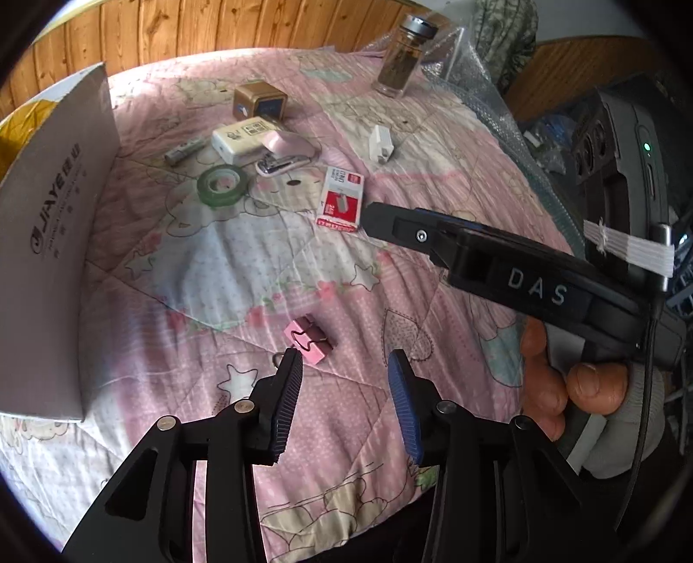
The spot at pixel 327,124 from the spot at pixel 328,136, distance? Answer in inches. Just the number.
1.2
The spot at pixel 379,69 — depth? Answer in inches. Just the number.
19.6
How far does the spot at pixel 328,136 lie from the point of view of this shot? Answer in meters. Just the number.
0.292
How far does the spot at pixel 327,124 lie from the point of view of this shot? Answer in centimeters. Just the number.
30.5
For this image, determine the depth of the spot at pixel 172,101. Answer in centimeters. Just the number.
25.7
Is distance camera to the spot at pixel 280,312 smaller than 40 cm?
Yes
